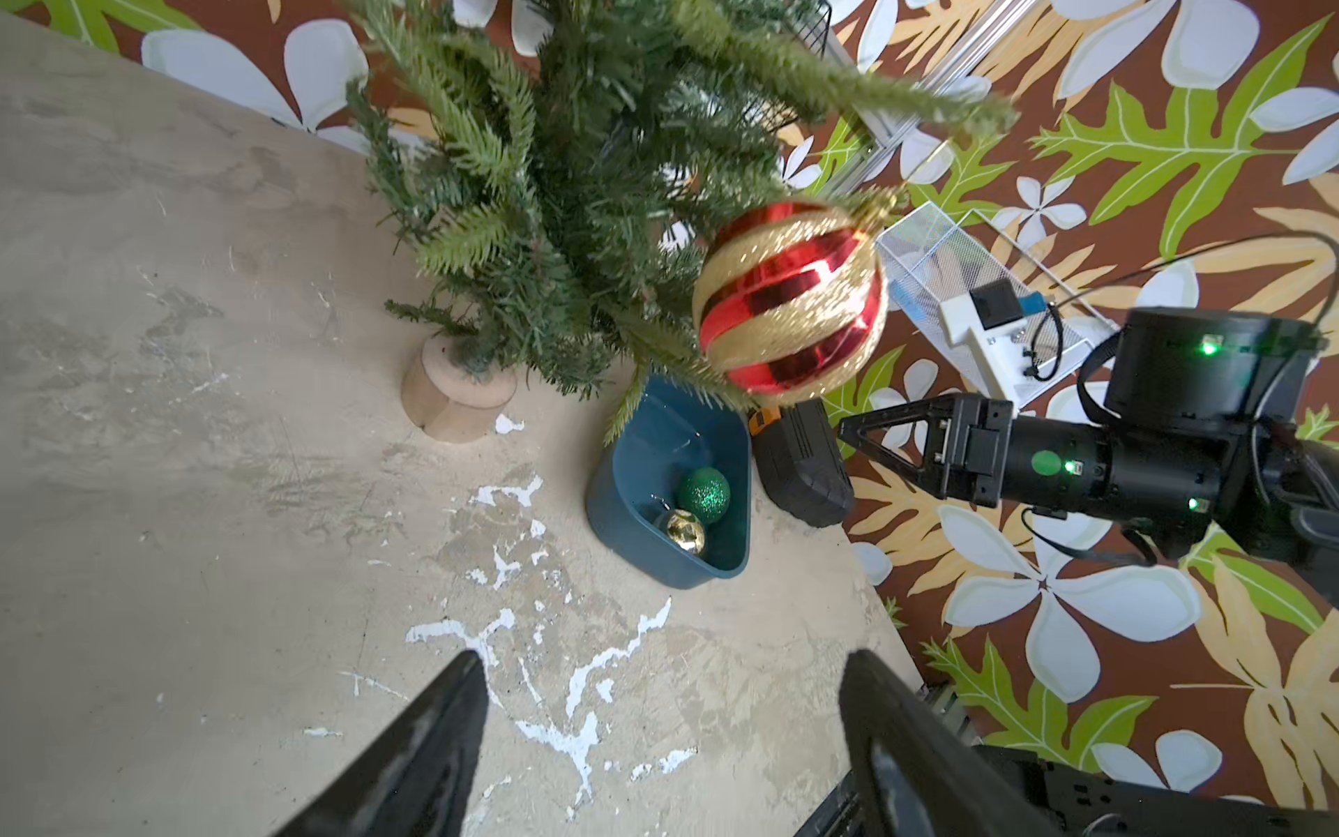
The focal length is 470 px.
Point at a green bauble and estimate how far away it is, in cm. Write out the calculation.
Position in the image: (704, 492)
Edges: (684, 479), (727, 508)
Apparent size = √((727 - 684)² + (508 - 479)²) = 52 px
Real size ≈ 5.4 cm
Distance from the camera = focal length · real size / apparent size = 470 · 5.4 / 52 = 48.8 cm
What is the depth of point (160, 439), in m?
0.266
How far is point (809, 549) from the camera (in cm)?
65.5
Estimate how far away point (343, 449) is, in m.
0.328
